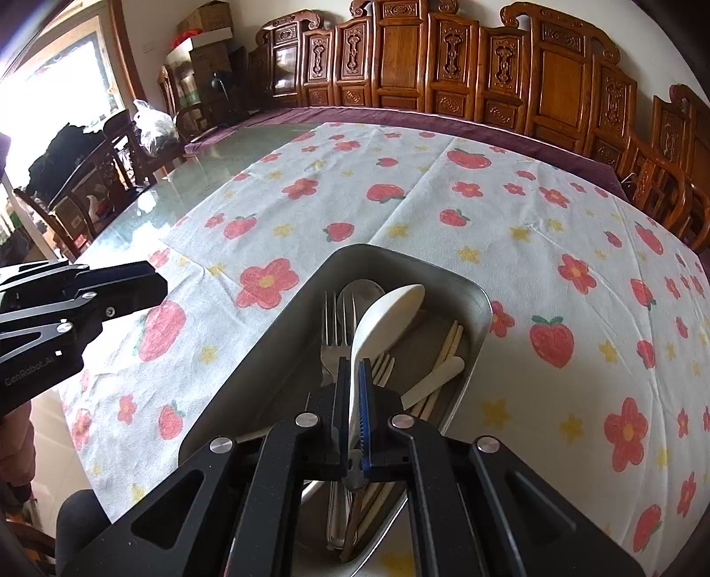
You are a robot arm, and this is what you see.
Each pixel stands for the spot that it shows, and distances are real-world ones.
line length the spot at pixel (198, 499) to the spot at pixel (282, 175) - 18.2 in
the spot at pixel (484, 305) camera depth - 6.5 in
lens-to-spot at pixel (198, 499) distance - 1.7 in
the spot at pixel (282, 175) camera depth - 16.5 in
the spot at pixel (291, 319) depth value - 7.2 in
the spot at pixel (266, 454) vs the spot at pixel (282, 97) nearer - the spot at pixel (266, 454)
